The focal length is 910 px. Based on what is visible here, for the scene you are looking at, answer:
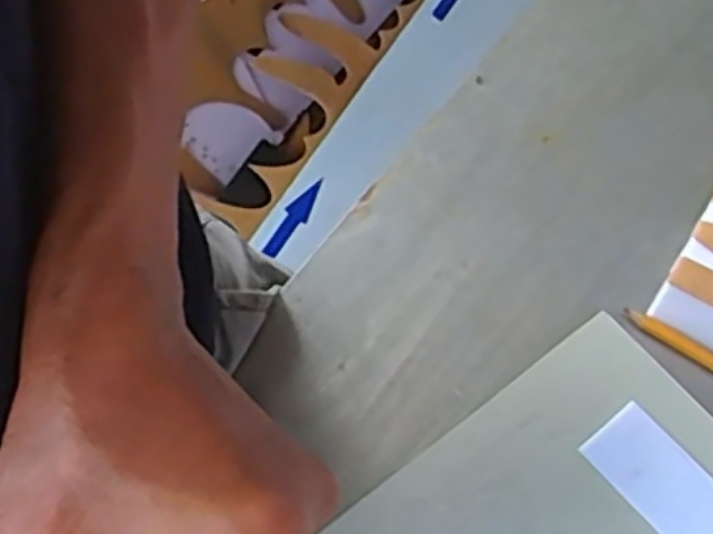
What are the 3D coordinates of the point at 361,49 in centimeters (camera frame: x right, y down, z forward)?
(0.8, -34.4, 144.3)

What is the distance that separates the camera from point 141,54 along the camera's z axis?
0.926 ft

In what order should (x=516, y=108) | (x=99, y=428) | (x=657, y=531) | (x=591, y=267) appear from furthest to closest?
1. (x=516, y=108)
2. (x=591, y=267)
3. (x=657, y=531)
4. (x=99, y=428)

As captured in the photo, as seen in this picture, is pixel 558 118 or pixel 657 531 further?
pixel 558 118

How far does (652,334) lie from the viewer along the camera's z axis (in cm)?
46.4

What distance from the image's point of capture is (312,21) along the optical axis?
55.36 inches

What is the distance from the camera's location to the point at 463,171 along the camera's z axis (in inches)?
20.53

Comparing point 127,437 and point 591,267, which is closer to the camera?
point 127,437

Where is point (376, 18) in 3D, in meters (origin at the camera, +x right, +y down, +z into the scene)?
(0.034, -0.404, 1.483)

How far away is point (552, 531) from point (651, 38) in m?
0.312

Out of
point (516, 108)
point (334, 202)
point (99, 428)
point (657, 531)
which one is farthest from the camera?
point (334, 202)

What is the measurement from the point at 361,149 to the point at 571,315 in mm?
945

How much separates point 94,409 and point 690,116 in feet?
1.360

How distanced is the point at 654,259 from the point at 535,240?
64 mm

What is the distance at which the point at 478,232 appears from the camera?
0.505 metres

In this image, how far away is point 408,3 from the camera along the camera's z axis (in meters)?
1.520

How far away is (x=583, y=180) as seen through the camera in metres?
0.512

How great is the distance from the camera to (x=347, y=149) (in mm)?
1385

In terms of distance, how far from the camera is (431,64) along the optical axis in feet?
4.905

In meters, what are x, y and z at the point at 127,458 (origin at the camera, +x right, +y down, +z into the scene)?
(-0.058, 0.048, 0.230)

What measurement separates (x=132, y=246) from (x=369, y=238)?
0.246 meters

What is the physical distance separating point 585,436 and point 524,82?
222mm

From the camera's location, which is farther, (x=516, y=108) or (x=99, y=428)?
(x=516, y=108)
